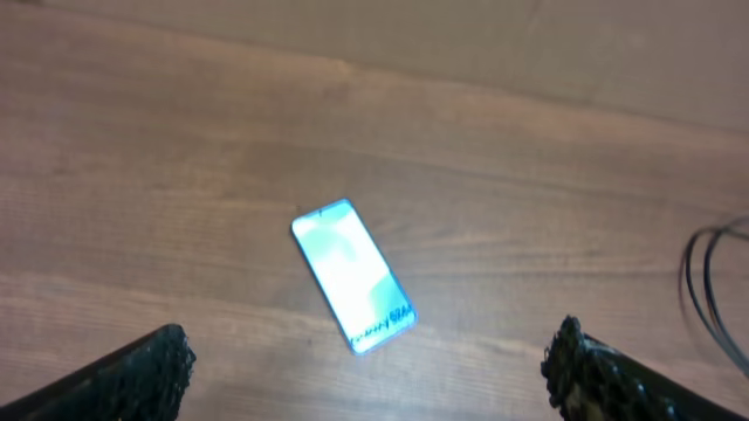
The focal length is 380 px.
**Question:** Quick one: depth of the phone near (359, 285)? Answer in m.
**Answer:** 0.397 meters

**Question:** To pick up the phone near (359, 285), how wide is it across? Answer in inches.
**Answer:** 2.9 inches

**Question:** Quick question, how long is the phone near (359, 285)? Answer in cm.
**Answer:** 15.9 centimeters

